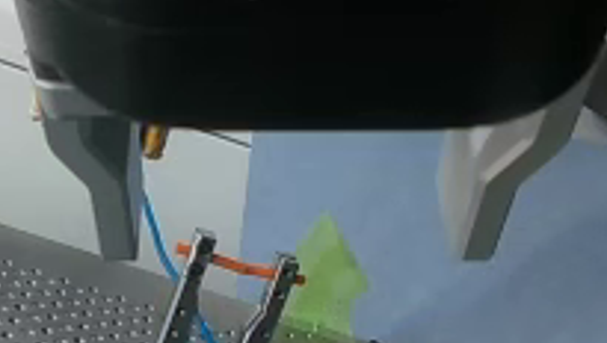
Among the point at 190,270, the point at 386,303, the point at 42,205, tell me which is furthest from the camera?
the point at 42,205

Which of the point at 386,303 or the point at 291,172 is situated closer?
the point at 386,303

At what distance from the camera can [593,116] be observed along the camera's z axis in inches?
52.40

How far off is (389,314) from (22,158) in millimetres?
493

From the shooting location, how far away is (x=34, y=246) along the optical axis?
2.056 ft

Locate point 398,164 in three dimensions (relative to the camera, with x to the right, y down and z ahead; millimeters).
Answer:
(111, -8, 1075)

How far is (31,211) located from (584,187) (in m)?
0.670

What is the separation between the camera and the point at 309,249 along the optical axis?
2.325 feet

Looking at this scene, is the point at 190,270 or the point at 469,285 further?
the point at 469,285

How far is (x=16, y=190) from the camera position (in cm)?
108.5

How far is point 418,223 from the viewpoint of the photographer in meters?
1.008

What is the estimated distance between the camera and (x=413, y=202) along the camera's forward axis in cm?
103.1

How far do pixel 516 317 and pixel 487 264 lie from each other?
75 mm

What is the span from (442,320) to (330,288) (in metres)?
0.221

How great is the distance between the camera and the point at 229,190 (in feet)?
3.644

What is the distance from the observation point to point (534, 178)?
1.097 metres

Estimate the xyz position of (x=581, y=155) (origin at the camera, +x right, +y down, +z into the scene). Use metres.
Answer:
(0.341, -0.019, 1.150)
